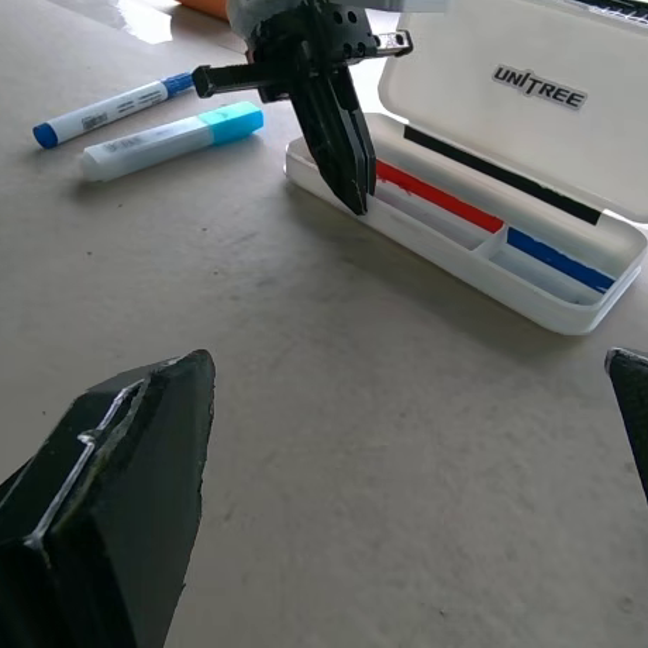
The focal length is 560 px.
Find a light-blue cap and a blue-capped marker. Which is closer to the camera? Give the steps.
Light-blue cap: at (235, 120), depth ≈ 34.1 cm
Blue-capped marker: at (107, 161), depth ≈ 29.8 cm
Depths: 29.8 < 34.1
Answer: blue-capped marker
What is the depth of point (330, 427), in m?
0.200
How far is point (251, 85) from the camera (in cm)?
26.6
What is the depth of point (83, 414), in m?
0.070
